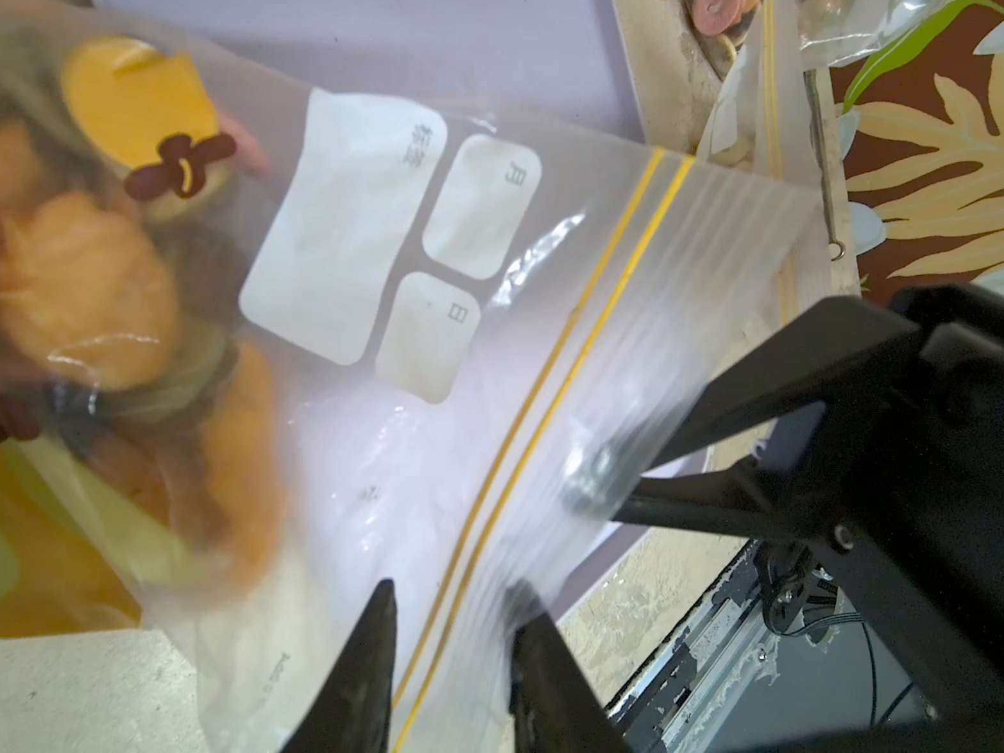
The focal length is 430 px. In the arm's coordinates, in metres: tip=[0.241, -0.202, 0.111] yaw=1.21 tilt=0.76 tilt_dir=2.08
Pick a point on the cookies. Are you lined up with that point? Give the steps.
Cookies: at (86, 303)
Going straight down, the gripper lands at: (328, 512)
Error right in the image ≈ -0.070 m
Error up in the image ≈ 0.061 m
Image right, in the arm's axes = (cos(yaw), sin(yaw)) = (cos(1.21), sin(1.21)) = (0.353, 0.936)
Image up, in the arm's axes = (-sin(yaw), cos(yaw)) = (-0.936, 0.353)
Move = error right × image right + error up × image up = -0.070 × (0.353, 0.936) + 0.061 × (-0.936, 0.353) = (-0.082, -0.044) m
New position = tip + move = (0.241, -0.202) + (-0.082, -0.044) = (0.159, -0.246) m
Length of the move = √((-0.082)² + (-0.044)²) = 0.093 m
Lined up (within 0.02 m)? 0.093 ≥ 0.02, so no
